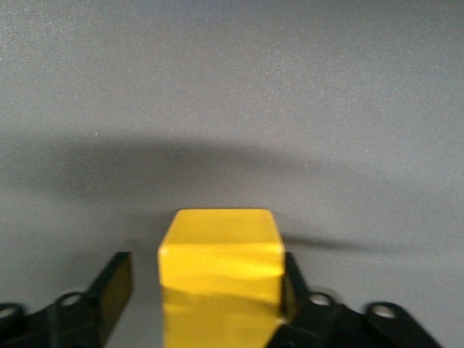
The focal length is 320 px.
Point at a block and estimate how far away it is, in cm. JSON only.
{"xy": [221, 264], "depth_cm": 12.4}
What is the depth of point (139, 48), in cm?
16.1
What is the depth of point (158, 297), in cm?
17.8
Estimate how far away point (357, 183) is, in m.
0.166
